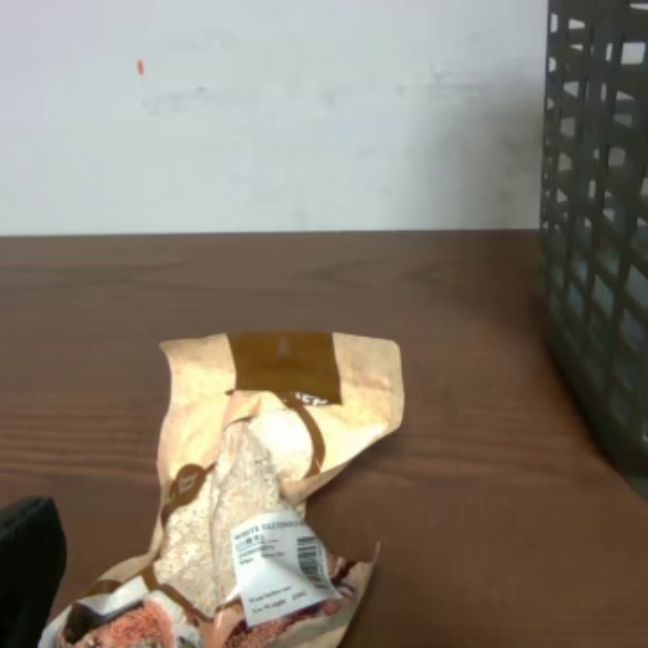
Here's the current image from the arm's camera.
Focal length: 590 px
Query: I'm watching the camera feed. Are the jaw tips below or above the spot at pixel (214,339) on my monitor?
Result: below
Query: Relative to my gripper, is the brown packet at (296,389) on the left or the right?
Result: left
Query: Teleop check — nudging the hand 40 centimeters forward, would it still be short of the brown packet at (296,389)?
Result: nope
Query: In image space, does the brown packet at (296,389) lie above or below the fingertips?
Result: above
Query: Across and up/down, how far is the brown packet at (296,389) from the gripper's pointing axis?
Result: left by 2.4 centimeters, down by 11.0 centimeters
